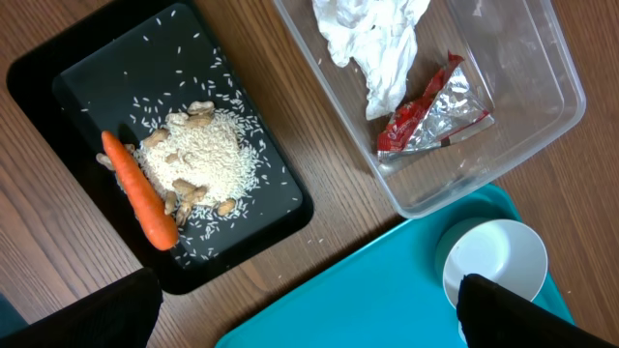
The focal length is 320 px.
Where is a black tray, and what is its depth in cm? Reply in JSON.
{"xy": [271, 209], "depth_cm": 35.8}
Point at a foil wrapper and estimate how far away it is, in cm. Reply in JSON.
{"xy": [431, 110], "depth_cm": 30.7}
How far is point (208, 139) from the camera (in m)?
0.33
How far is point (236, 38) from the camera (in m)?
0.32
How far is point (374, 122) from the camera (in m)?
0.34
